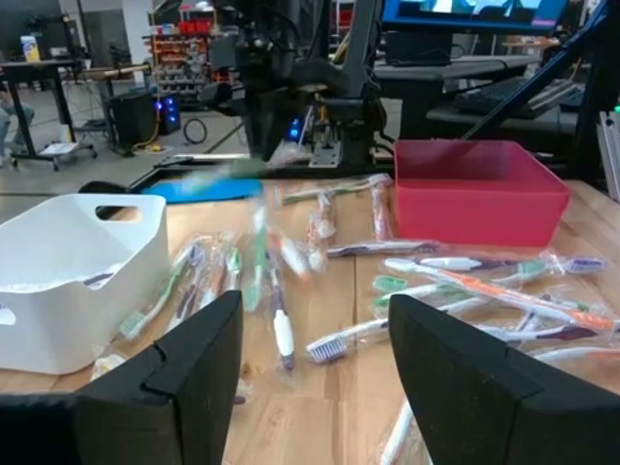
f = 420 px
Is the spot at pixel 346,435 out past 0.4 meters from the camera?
nope
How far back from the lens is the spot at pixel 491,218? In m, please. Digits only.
0.498
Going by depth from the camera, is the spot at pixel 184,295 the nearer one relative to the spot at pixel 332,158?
yep
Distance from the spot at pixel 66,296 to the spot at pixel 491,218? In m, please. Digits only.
0.443
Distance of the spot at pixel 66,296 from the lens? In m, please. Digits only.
0.296
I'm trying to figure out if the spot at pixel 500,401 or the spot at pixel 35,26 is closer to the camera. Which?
spot at pixel 500,401
